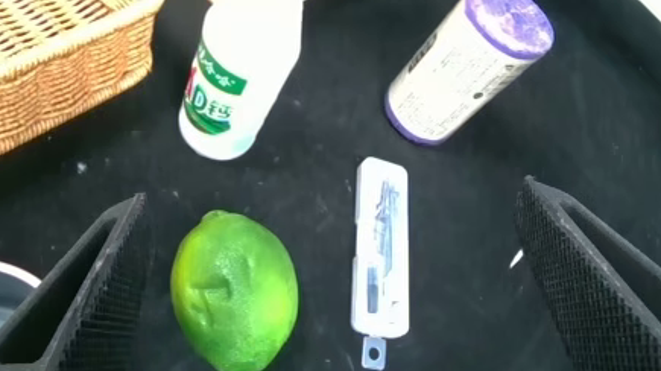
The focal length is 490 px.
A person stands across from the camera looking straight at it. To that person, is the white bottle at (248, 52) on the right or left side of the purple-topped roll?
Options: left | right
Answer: right
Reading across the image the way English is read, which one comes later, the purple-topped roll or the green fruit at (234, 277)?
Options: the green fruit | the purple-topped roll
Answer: the purple-topped roll
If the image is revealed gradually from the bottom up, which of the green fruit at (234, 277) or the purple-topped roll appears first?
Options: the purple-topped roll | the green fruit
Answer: the green fruit
